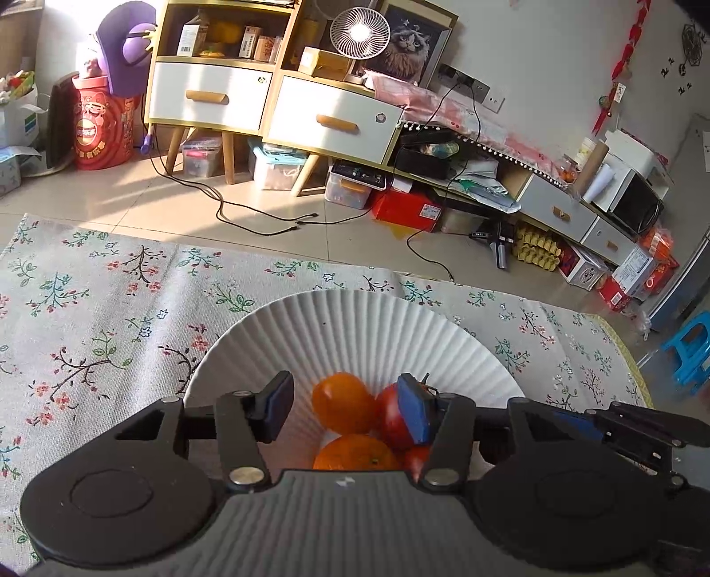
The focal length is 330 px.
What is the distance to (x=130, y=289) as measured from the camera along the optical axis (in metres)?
0.207

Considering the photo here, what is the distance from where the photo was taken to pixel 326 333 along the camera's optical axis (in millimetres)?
202

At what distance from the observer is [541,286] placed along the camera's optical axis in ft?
4.012

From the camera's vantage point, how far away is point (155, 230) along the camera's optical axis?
0.742 m

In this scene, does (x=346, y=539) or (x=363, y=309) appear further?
(x=363, y=309)

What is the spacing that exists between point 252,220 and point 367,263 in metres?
0.348

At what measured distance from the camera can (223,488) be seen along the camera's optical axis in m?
0.056

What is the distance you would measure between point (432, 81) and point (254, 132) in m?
0.680

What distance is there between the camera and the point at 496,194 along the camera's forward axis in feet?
3.318

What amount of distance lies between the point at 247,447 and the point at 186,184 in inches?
41.96

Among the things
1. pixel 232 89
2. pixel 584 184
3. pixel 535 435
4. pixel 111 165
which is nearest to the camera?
pixel 535 435

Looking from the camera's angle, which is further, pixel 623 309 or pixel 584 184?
pixel 623 309

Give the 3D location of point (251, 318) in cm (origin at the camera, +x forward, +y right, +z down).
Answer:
(17.5, -5.1, 0.8)

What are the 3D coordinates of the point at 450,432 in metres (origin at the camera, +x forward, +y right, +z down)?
(0.079, 0.027, 0.033)

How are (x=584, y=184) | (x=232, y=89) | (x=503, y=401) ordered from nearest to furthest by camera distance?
(x=503, y=401) → (x=232, y=89) → (x=584, y=184)

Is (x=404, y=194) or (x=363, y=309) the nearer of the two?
(x=363, y=309)

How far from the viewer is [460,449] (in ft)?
0.228

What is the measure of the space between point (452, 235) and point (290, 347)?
1159 millimetres

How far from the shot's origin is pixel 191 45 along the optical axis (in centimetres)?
64.2

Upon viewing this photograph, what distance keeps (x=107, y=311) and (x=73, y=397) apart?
6.9 cm

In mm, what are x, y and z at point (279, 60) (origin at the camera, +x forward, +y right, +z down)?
(717, -181, -671)

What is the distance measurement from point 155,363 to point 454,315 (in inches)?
9.92

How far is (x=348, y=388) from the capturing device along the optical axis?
0.168 m
